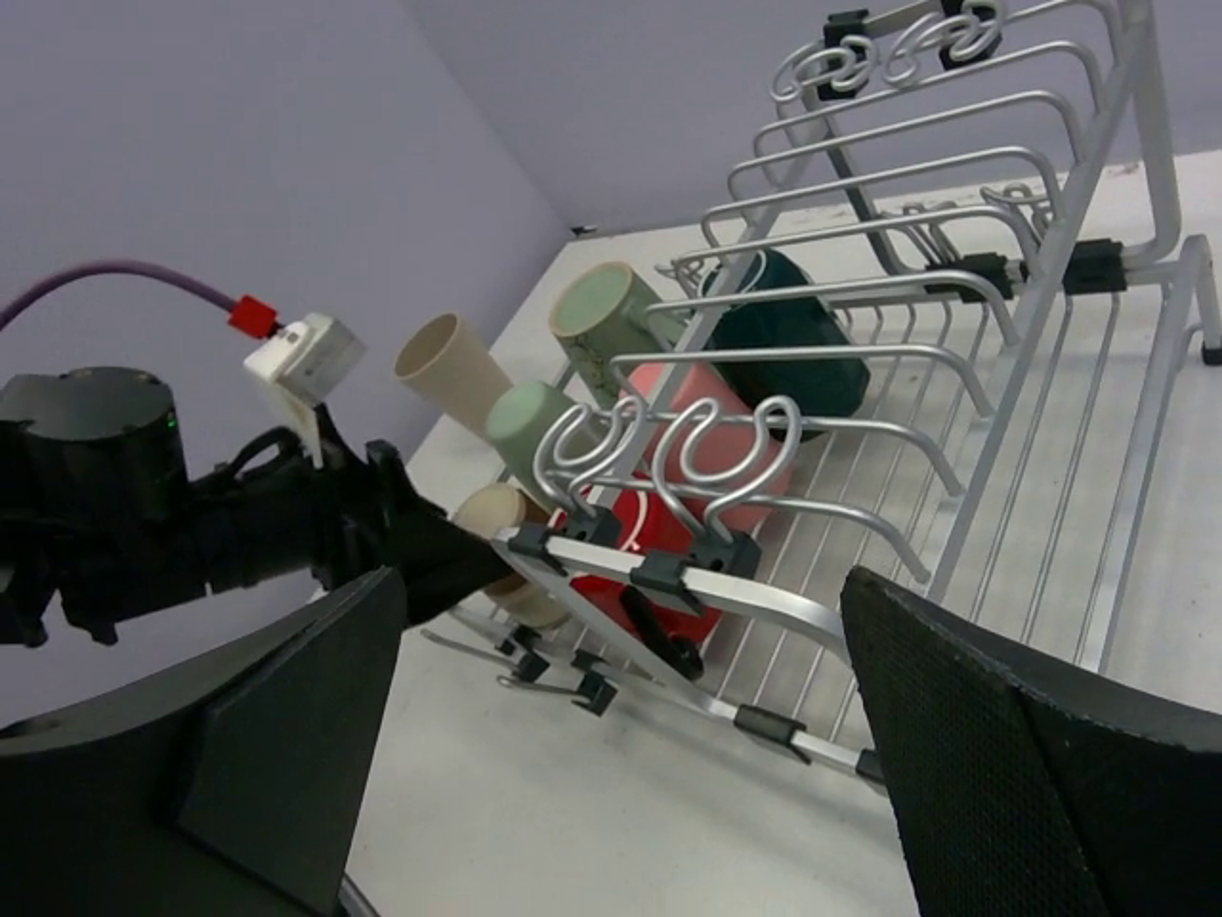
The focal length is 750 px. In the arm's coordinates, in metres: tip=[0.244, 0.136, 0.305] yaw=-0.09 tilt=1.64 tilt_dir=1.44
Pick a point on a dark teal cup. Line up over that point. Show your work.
Dark teal cup: at (825, 386)
Where the gripper would land: (999, 907)
Offset right in the image ≈ 0.005 m (measured parallel to the ground, though from here the point appears left of the landing spot)
Offset up in the image ≈ 0.268 m
Image right, in the arm's axes = (cos(yaw), sin(yaw)) = (cos(-0.09), sin(-0.09)) = (0.996, -0.090)
Image up, in the arm's axes = (-sin(yaw), cos(yaw)) = (0.090, 0.996)
Move = offset right × image right + offset up × image up = 0.005 × (0.996, -0.090) + 0.268 × (0.090, 0.996) = (0.029, 0.266) m
Goal = tip + move = (0.244, 0.136) + (0.029, 0.266) = (0.273, 0.402) m
Length of the move = √(0.029² + 0.266²) = 0.268 m
Lined up before the move (within 0.02 m)? 0.268 ≥ 0.02, so no
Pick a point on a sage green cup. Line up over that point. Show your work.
Sage green cup: at (596, 319)
Where the gripper would land: (999, 907)
Offset right in the image ≈ -0.113 m
Offset up in the image ≈ 0.336 m
Image right, in the arm's axes = (cos(yaw), sin(yaw)) = (cos(-0.09), sin(-0.09)) = (0.996, -0.090)
Image up, in the arm's axes = (-sin(yaw), cos(yaw)) = (0.090, 0.996)
Move = offset right × image right + offset up × image up = -0.113 × (0.996, -0.090) + 0.336 × (0.090, 0.996) = (-0.082, 0.345) m
Goal = tip + move = (0.244, 0.136) + (-0.082, 0.345) = (0.162, 0.481) m
Length of the move = √((-0.082)² + 0.345²) = 0.355 m
Lined up before the move (within 0.02 m)? 0.355 ≥ 0.02, so no
